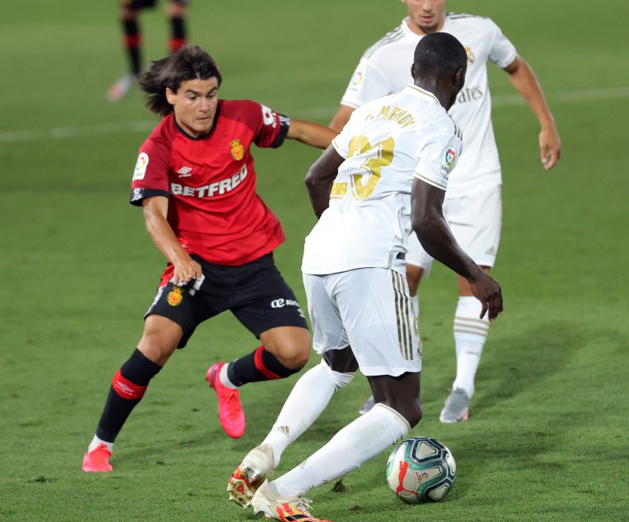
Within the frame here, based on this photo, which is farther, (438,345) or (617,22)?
(617,22)

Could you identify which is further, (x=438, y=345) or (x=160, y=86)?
(x=438, y=345)

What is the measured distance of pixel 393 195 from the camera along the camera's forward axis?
964cm

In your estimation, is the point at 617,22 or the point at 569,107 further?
the point at 617,22

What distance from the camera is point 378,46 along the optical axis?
13698 millimetres

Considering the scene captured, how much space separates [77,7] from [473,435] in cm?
4178

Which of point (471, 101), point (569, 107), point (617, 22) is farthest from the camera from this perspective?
point (617, 22)

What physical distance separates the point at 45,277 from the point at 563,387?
636 centimetres

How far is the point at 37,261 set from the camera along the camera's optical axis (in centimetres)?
1997

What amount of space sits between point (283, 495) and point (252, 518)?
50 cm

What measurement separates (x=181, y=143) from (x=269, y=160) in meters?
15.7

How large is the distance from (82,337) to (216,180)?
4.44 metres

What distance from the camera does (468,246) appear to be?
44.5 ft

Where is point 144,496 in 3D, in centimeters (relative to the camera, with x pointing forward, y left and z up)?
(1072, 74, -102)

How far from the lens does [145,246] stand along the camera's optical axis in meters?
20.8

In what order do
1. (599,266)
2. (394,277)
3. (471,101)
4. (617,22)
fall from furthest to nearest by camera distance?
(617,22)
(599,266)
(471,101)
(394,277)

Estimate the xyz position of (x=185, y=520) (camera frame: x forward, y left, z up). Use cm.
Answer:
(993, 52, -104)

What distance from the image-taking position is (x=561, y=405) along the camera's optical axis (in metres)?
13.1

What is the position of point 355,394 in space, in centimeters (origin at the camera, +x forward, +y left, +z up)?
(1392, -23, -75)

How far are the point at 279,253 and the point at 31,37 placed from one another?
85.7 ft

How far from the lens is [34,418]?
13.2 m

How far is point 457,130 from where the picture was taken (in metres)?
9.61

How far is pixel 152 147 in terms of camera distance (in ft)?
38.2
